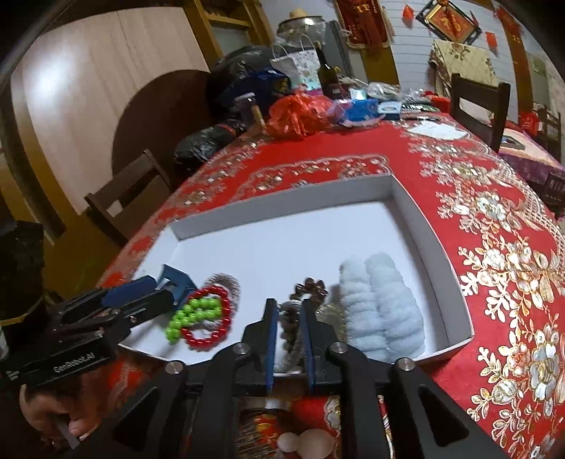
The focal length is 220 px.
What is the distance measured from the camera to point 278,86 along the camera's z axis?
2.144 feet

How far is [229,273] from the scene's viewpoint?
23.8 centimetres

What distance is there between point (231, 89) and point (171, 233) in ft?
2.24

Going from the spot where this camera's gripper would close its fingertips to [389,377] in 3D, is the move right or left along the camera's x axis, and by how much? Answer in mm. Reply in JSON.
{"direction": "right", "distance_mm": 38}

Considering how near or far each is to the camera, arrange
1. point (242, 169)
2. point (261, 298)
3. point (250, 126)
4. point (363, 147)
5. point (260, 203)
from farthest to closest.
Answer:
1. point (250, 126)
2. point (242, 169)
3. point (363, 147)
4. point (260, 203)
5. point (261, 298)

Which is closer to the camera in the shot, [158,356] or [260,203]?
[158,356]

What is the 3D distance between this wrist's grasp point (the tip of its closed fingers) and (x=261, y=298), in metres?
0.07

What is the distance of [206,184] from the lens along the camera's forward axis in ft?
1.68

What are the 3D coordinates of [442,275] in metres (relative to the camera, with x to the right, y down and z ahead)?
(0.120, 0.019, 0.133)

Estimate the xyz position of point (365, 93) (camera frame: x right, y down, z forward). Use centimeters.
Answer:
(32.3, -62.8, 65.4)

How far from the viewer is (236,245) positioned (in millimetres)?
272

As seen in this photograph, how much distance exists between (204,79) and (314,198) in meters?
1.46

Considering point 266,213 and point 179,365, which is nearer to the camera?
point 179,365

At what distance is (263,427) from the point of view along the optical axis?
0.375ft

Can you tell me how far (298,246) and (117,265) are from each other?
403 mm

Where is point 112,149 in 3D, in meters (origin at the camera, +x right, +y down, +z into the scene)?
(-0.853, -0.503, 0.739)

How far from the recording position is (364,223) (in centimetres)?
22.9

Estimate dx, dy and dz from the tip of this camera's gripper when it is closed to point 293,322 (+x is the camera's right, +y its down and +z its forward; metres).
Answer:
(0.006, 0.020, 0.037)

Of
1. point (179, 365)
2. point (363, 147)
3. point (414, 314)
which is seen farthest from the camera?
point (363, 147)

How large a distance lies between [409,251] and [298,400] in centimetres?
16.0

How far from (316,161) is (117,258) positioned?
49.0cm

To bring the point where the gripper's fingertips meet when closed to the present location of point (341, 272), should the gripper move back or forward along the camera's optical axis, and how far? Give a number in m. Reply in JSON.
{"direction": "forward", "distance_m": 0.024}

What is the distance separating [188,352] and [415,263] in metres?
0.23

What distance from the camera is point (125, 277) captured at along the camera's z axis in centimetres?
32.3

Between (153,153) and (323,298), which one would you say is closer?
(323,298)

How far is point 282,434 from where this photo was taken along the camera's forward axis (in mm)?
108

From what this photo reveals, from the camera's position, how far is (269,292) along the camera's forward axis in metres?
0.20
